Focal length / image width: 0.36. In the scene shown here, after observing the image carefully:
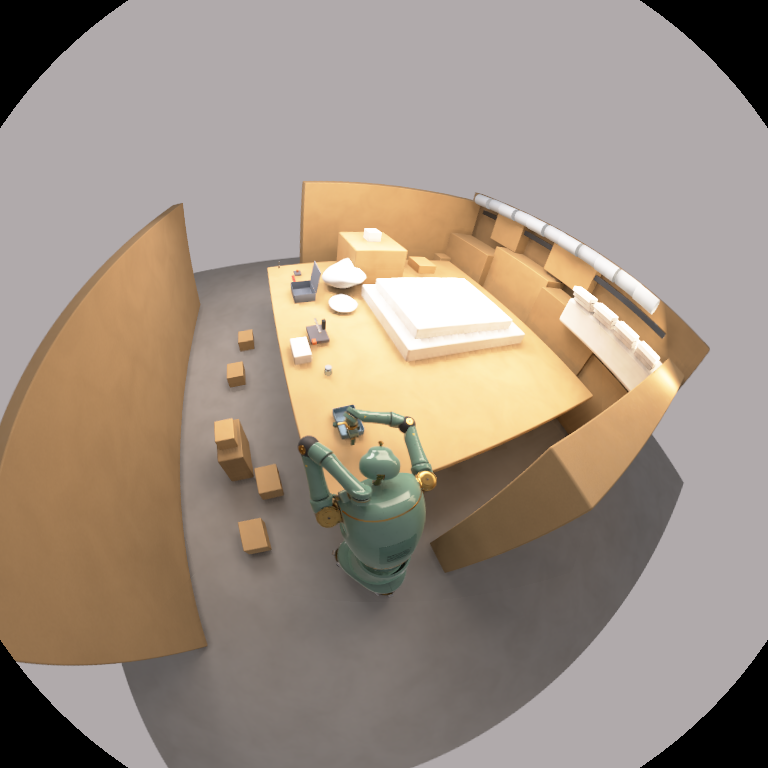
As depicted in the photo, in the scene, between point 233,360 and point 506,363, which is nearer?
point 506,363

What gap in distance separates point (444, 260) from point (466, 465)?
10.633 ft

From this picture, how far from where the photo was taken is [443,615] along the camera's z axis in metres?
1.449

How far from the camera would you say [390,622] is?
139.0 cm

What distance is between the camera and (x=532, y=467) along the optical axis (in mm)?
889

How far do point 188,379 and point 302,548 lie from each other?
2140 mm

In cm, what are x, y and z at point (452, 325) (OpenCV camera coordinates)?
(55.7, -47.6, 218.1)

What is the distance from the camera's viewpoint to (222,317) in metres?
3.322

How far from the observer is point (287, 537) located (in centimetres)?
171.2

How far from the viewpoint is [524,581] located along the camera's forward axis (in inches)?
64.52

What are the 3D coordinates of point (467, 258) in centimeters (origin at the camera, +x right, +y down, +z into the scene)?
(126.0, -189.4, 377.7)

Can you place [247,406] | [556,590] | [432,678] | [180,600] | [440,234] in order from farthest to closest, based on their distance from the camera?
[440,234]
[247,406]
[556,590]
[432,678]
[180,600]

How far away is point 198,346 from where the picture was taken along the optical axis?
2874 millimetres

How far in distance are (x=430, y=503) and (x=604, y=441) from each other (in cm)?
151.3

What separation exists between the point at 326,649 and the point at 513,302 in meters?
4.130

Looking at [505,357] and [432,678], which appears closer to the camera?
[432,678]

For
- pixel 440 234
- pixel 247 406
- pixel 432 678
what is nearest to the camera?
pixel 432 678

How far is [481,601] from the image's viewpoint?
1.530 m

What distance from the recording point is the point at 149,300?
1656 mm

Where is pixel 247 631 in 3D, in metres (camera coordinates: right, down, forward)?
(-0.904, 1.639, 1.159)

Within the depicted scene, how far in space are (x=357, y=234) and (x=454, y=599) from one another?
3.738 meters

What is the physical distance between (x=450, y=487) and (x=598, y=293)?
2.805 m

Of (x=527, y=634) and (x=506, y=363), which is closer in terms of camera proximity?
(x=527, y=634)
